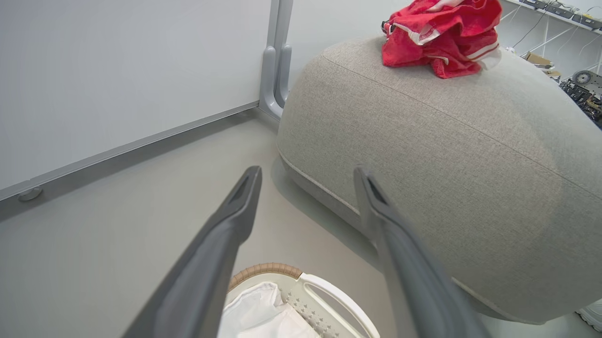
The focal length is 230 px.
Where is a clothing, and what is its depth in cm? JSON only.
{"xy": [438, 42], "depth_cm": 31.4}
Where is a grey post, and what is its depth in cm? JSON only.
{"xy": [275, 70], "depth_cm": 68.8}
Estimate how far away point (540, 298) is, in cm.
29.4
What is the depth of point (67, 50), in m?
0.310
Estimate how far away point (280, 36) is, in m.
0.630
